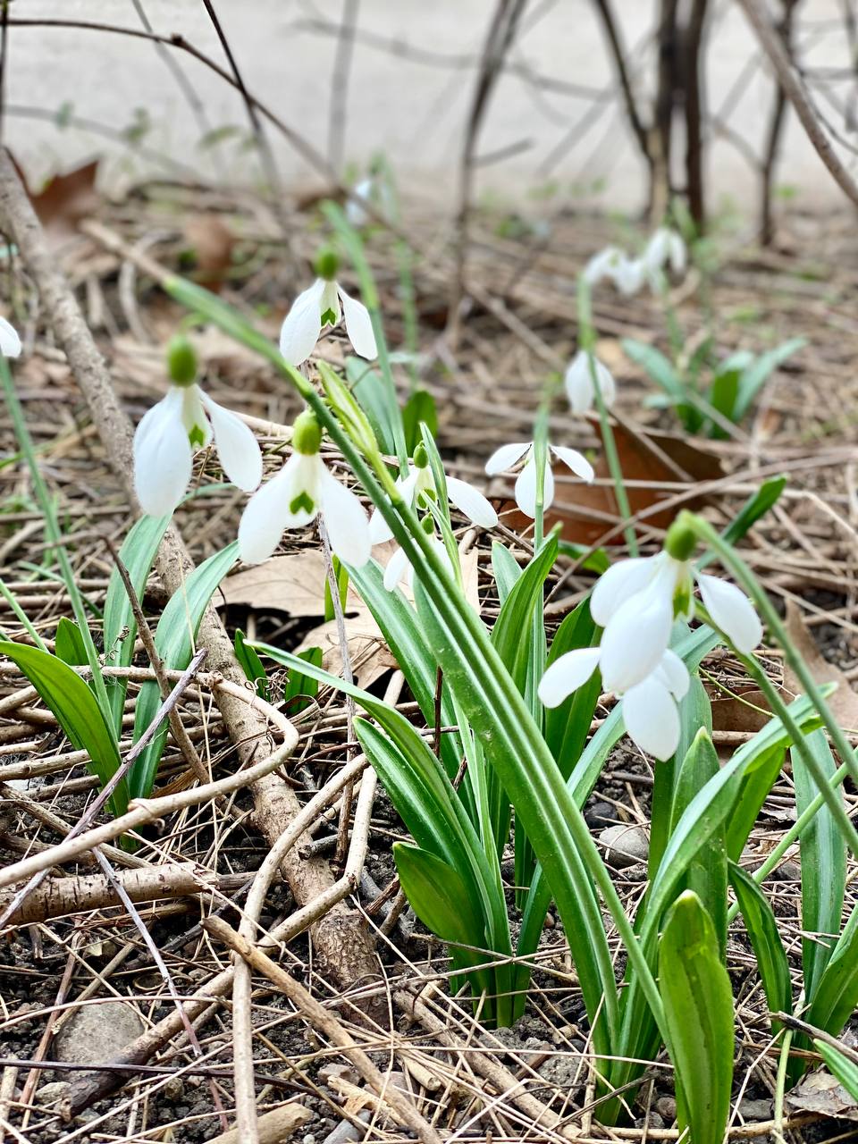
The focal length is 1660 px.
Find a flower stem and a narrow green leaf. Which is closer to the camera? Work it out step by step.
Flower stem: pixel (603, 413), depth ≈ 45.9 cm
Narrow green leaf: pixel (820, 865), depth ≈ 29.7 cm
Comparison: 29.7 < 45.9
Closer to the camera: narrow green leaf
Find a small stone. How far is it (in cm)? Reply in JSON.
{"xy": [96, 1034], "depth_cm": 30.3}
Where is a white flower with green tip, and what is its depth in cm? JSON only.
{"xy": [184, 437], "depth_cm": 25.4}
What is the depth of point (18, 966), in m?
0.315
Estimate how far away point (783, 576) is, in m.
0.497
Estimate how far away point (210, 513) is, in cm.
50.4
